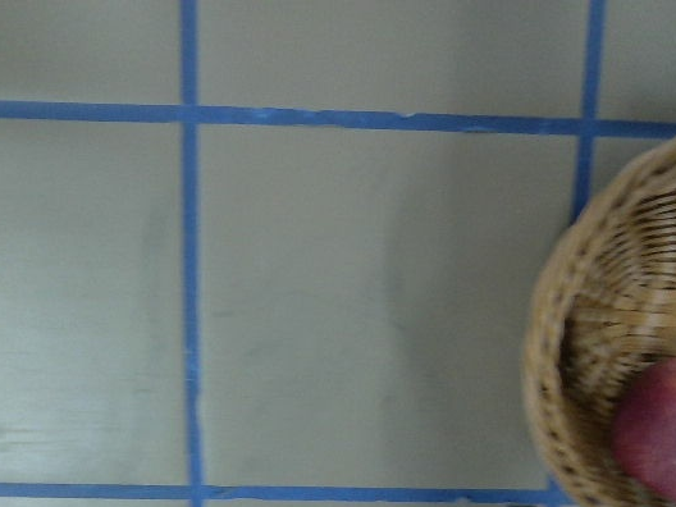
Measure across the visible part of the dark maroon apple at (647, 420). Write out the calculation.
Physical span ≈ 6.5 cm
Endpoints: (647, 369), (647, 485)
Span in the image = 485 − 369 = 116 px
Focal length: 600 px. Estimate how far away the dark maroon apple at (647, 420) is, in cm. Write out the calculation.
Distance = focal length × physical span / span in the image = 600 × 6.5 / 116 = 33.6 cm
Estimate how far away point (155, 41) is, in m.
0.338
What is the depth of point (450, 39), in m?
0.341
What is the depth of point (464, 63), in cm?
34.3
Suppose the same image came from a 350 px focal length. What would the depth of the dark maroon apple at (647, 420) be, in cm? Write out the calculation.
Distance = focal length × physical span / span in the image = 350 × 6.5 / 116 = 19.6 cm
